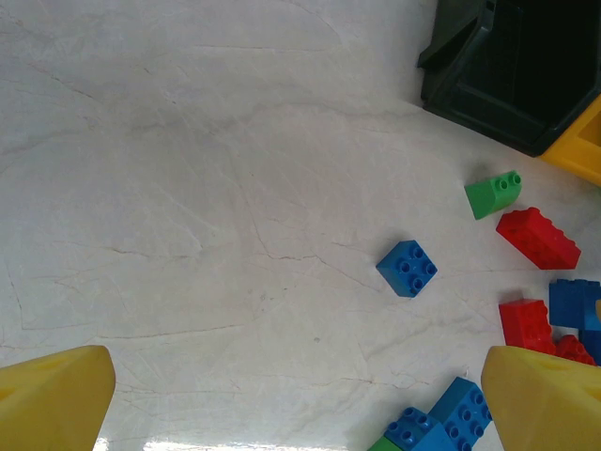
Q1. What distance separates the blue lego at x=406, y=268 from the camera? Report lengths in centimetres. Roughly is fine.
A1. around 27 centimetres

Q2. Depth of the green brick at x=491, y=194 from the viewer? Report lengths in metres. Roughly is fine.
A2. around 0.30 metres

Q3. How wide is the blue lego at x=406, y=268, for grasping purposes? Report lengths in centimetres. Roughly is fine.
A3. around 4 centimetres

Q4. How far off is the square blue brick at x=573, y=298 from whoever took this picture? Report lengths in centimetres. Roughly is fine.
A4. around 32 centimetres

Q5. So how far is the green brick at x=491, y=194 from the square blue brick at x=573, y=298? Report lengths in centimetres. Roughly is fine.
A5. around 13 centimetres

